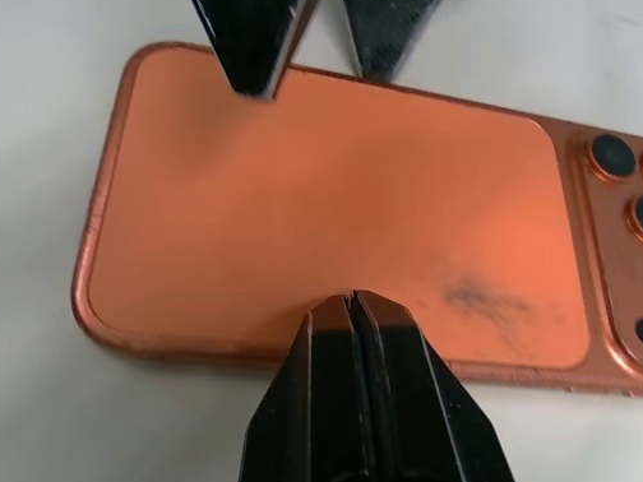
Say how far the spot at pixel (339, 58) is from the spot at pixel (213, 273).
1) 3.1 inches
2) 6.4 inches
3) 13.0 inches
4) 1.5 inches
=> 1
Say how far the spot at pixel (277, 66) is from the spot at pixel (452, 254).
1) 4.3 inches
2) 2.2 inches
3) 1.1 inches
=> 2
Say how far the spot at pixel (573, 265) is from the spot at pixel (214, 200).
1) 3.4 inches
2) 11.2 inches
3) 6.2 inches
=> 1
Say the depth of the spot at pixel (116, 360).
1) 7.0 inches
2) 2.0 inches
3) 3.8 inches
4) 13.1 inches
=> 3
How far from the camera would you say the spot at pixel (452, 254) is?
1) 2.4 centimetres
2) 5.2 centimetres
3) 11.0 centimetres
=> 3
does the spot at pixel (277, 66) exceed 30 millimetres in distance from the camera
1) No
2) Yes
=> 2
